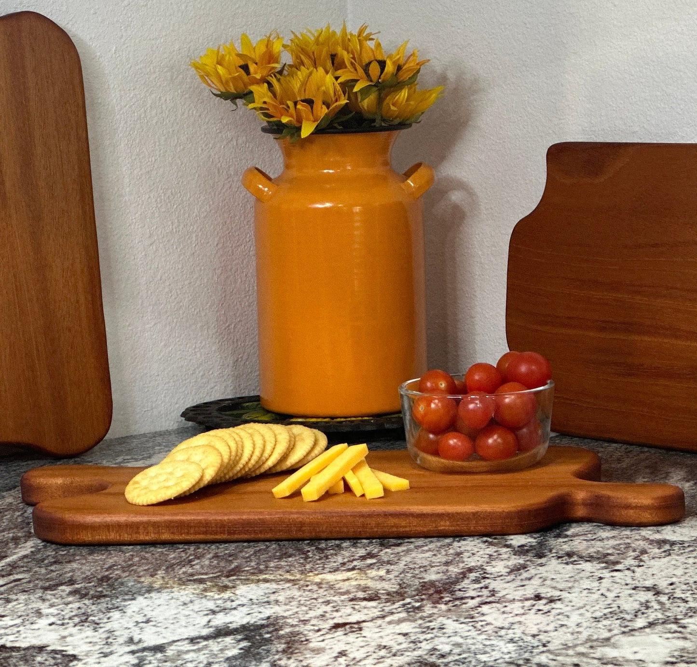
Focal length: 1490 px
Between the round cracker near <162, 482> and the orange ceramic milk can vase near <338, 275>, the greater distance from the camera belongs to the orange ceramic milk can vase.
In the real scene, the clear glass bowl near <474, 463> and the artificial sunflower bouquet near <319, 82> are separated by 0.276 m, point to point.
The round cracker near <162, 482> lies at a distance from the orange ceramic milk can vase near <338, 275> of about 0.226 m.
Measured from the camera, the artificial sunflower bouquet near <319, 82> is 0.980 m away.
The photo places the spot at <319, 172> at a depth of 1.021 m.
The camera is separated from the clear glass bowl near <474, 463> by 0.883 m.
